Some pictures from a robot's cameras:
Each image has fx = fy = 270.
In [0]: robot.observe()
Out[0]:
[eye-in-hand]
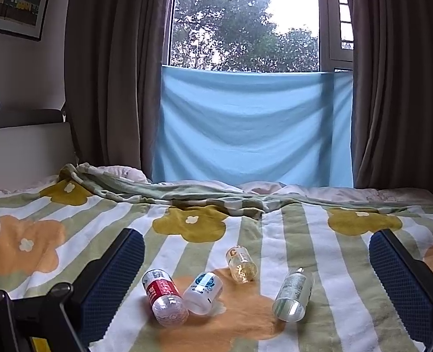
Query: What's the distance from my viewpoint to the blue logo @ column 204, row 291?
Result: Approximately 18.5 inches
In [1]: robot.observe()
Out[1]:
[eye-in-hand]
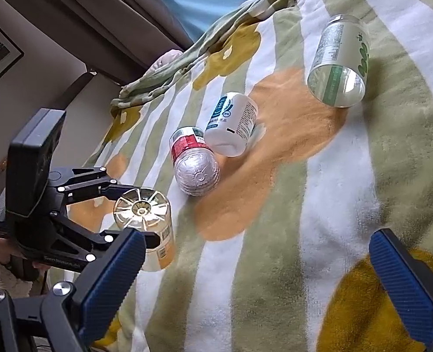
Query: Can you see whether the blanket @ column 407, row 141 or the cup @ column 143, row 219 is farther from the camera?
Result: The cup
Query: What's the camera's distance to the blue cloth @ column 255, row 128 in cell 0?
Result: Approximately 53.9 inches
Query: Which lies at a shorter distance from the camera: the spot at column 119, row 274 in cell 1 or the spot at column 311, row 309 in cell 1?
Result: The spot at column 119, row 274 in cell 1
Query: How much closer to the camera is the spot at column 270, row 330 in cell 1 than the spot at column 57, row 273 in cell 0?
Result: 13.5 inches
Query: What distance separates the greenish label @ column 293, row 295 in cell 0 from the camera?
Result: Approximately 17.3 inches
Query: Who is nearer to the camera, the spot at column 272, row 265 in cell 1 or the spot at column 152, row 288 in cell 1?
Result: The spot at column 272, row 265 in cell 1
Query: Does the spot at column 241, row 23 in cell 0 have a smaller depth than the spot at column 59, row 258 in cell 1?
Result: Nope
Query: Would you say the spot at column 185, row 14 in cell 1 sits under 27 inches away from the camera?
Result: Nope
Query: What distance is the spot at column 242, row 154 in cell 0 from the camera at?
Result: Approximately 55.3 inches
